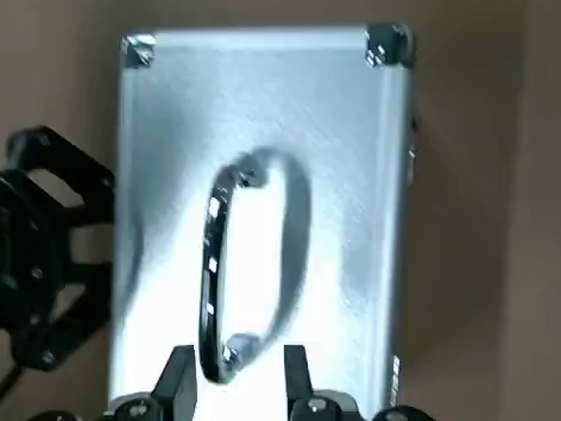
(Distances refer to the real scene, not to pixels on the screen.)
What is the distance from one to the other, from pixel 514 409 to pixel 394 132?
0.881 ft

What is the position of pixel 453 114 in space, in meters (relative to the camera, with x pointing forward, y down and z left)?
(0.359, -0.074, -0.134)

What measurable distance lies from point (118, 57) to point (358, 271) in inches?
12.63

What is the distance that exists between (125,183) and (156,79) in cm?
5.8

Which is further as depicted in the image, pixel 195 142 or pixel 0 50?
pixel 0 50

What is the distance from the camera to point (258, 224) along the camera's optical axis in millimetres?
232

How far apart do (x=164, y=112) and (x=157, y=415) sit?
16.9 centimetres

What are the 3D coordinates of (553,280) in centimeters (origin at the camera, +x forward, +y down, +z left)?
(34.9, 5.2, -20.4)

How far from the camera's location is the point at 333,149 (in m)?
0.224

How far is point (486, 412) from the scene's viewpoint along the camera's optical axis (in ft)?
1.194

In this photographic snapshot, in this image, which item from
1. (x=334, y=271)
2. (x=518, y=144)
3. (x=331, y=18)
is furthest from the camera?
(x=331, y=18)

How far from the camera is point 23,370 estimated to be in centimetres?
45.5

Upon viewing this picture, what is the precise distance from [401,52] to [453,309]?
22.8cm

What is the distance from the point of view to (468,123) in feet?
1.171

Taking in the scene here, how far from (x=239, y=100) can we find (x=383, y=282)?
0.376ft

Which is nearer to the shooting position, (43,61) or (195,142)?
(195,142)

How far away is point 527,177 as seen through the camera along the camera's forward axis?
35.0 cm

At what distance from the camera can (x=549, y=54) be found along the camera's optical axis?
0.343m

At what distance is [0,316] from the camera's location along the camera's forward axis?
0.733 ft

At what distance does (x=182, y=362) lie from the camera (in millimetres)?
137

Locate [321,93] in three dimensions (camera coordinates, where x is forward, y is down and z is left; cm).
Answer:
(22.3, -5.7, -2.0)

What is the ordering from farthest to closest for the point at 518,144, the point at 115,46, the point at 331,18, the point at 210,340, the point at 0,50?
the point at 0,50 > the point at 115,46 > the point at 331,18 > the point at 518,144 > the point at 210,340

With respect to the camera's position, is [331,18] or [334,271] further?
[331,18]
